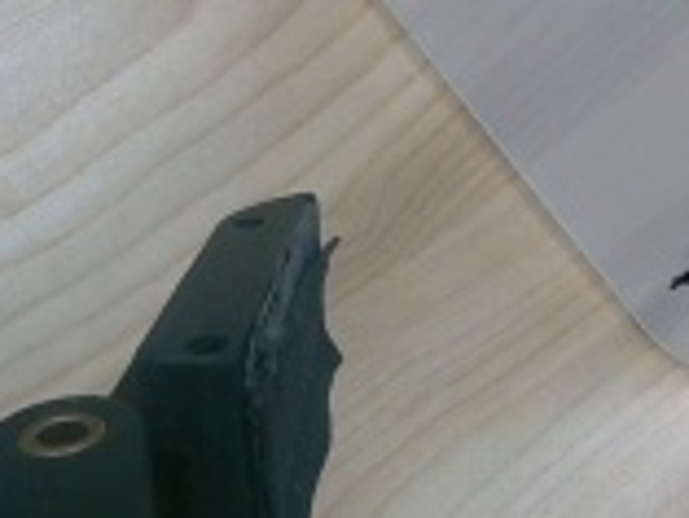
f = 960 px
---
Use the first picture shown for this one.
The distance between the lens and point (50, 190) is 20.6 cm.
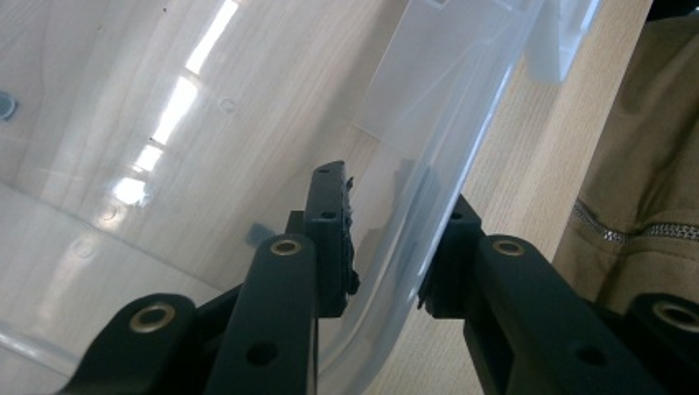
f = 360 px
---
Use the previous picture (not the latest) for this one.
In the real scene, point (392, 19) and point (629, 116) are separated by 6.7 cm, point to point.
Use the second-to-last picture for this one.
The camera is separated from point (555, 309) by 21.6 cm.
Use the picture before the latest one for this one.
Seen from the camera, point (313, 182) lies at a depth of 21.5 cm.
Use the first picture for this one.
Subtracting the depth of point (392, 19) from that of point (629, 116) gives -4.2 cm.
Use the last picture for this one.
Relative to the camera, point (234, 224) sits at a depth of 15.6 cm.
